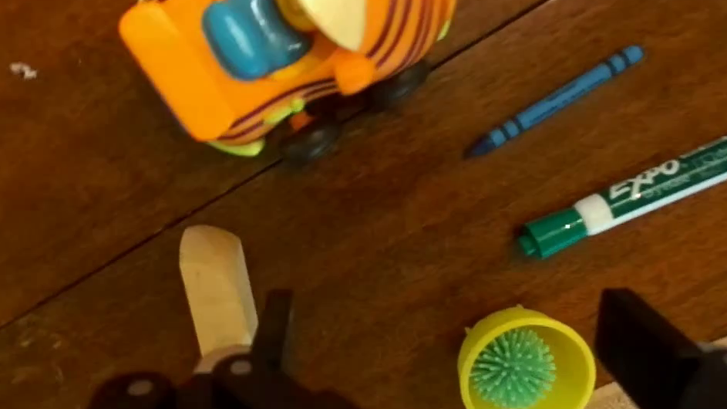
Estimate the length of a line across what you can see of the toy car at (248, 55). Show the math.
True span ≈ 9.9 cm
Edges: (134, 55), (423, 55)
Span in pixels = 423 − 134 = 289 px
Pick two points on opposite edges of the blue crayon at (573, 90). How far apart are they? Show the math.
True span ≈ 8.6 cm
Edges: (465, 157), (641, 49)
Span in pixels = √((641 − 465)² + (157 − 49)²) = 206 px
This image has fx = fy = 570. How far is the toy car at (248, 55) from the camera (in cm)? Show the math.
Depth = focal length × true span ÷ span in pixels = 570 × 9.9 ÷ 289 = 19.5 cm
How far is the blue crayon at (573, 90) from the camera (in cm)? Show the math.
Depth = focal length × true span ÷ span in pixels = 570 × 8.6 ÷ 206 = 23.8 cm
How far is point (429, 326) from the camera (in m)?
0.281
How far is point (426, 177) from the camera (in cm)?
26.2
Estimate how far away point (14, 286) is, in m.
0.271
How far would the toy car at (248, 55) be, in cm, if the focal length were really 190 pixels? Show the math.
Depth = focal length × true span ÷ span in pixels = 190 × 9.9 ÷ 289 = 6.5 cm
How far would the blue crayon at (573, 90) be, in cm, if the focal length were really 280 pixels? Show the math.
Depth = focal length × true span ÷ span in pixels = 280 × 8.6 ÷ 206 = 11.7 cm
